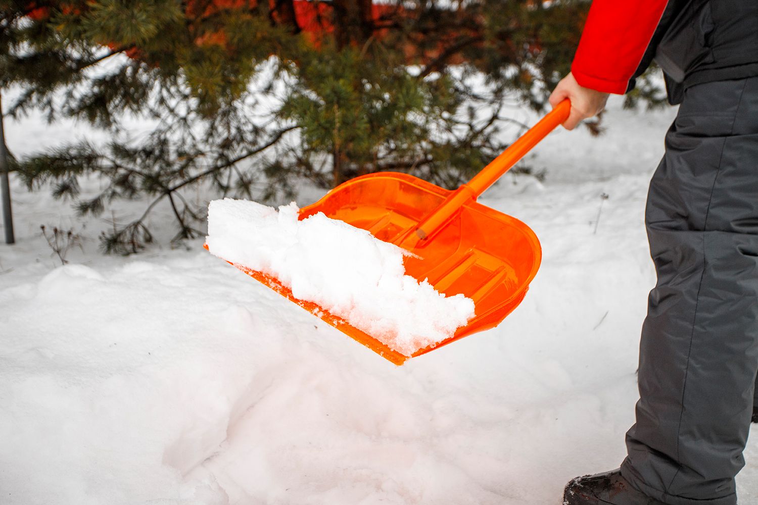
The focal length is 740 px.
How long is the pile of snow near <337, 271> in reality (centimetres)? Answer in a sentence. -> My estimate is 40.6 centimetres.
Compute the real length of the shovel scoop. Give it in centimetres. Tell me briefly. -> Approximately 47.3 centimetres.
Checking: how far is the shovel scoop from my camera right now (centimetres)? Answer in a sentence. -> Its depth is about 127.3 centimetres.
